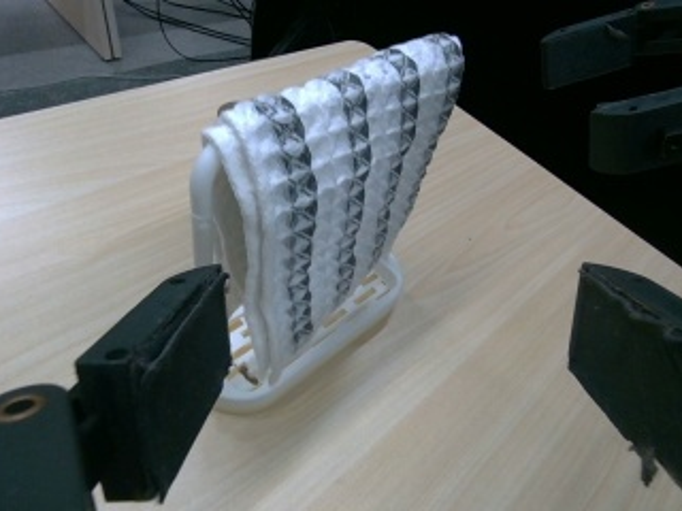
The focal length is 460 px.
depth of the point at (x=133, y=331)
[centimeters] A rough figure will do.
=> It's 7 centimetres away.
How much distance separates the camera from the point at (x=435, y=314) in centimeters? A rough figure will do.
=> Depth: 36 centimetres.
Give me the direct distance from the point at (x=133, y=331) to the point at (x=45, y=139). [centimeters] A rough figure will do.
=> ~42 centimetres
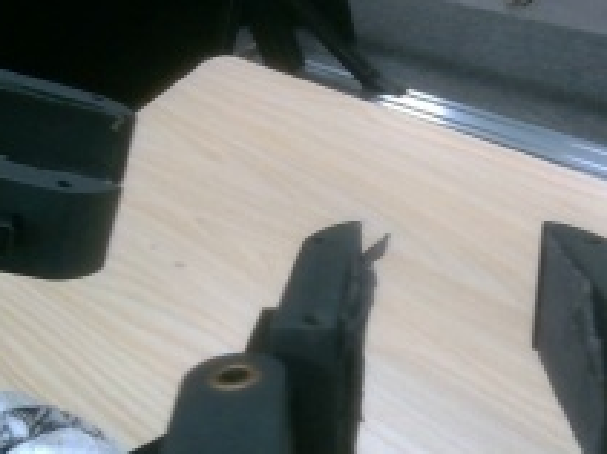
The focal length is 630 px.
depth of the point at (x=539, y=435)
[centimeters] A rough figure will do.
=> It's 31 centimetres away.
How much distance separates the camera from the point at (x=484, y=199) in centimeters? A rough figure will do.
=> Depth: 42 centimetres.
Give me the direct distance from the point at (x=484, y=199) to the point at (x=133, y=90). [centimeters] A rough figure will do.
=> ~114 centimetres
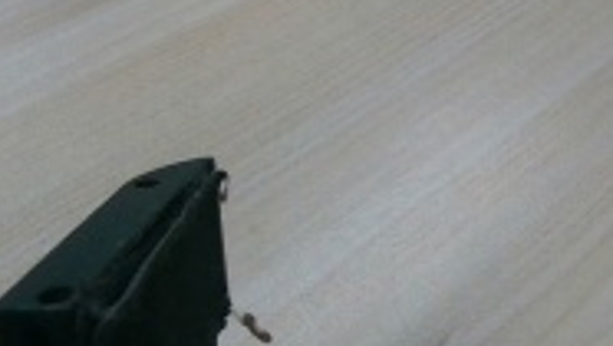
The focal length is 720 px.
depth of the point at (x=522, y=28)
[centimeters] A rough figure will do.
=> It's 20 centimetres away.
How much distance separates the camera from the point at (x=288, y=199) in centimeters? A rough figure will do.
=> Depth: 17 centimetres.
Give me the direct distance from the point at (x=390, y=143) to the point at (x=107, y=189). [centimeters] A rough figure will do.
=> ~7 centimetres
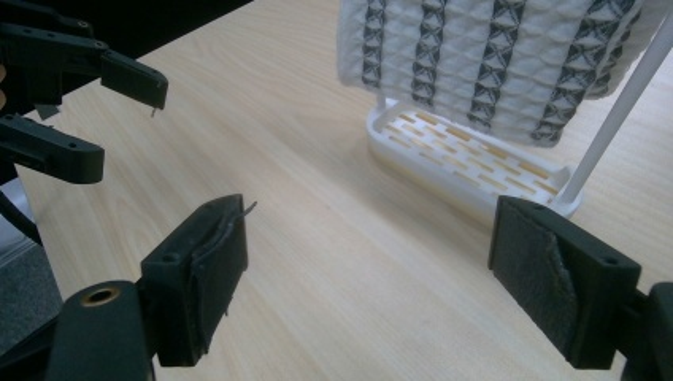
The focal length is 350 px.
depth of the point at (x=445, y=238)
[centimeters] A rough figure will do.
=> It's 24 centimetres away.
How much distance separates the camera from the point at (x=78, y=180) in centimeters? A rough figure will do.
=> Depth: 16 centimetres.
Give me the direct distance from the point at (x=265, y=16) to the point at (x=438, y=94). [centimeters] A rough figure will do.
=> ~39 centimetres
